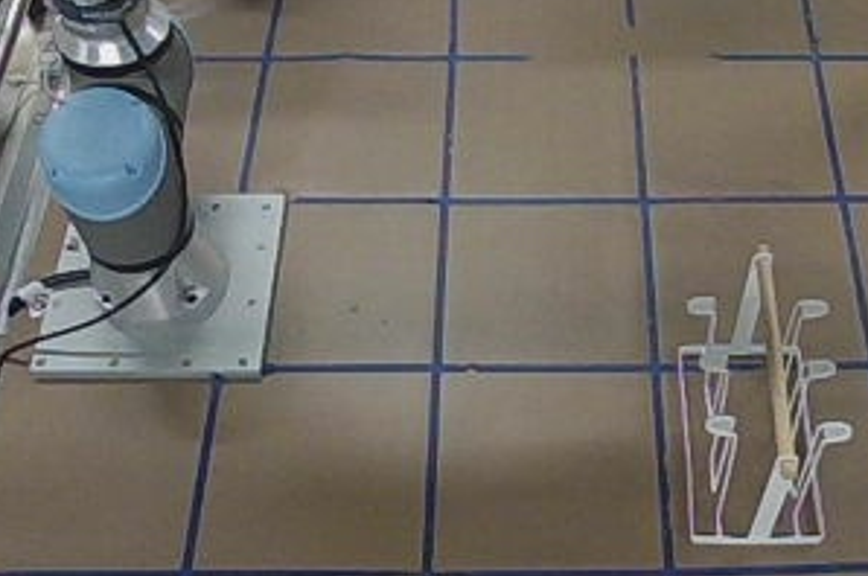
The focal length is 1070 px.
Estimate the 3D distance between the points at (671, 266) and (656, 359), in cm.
13.2
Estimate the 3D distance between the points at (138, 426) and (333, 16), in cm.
65.9
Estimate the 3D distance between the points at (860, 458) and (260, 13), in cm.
99.4
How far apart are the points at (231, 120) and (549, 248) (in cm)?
45.2
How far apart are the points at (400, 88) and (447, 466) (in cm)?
56.0
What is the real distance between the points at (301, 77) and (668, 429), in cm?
69.2
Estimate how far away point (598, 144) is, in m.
1.349
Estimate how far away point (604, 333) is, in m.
1.209
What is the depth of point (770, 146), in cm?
134.4
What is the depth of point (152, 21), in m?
1.075
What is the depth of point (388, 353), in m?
1.192
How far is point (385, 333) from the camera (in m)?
1.208
